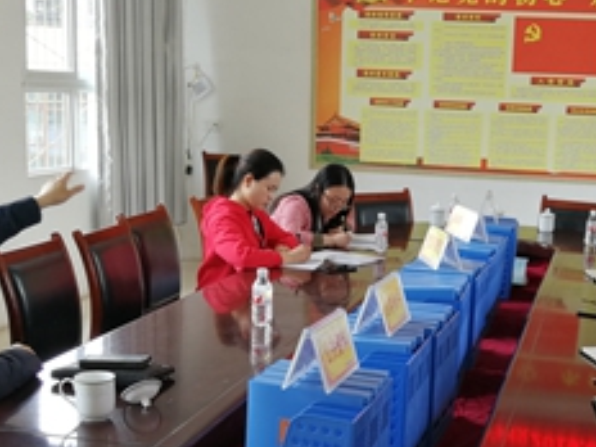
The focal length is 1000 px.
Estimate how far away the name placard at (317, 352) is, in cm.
191.5
